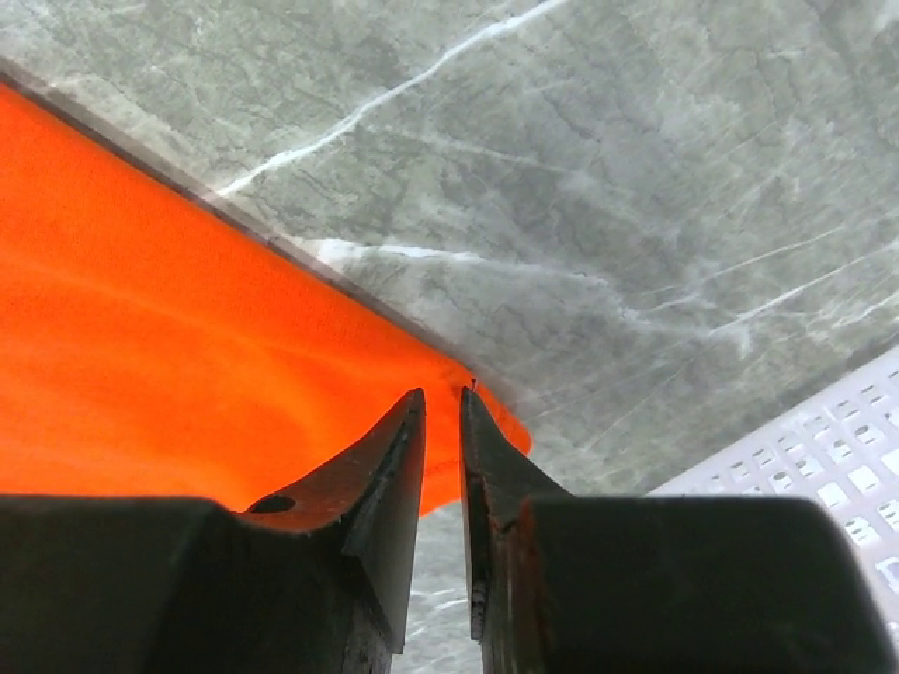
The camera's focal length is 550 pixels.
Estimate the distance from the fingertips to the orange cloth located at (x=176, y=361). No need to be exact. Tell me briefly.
0.07 meters in a straight line.
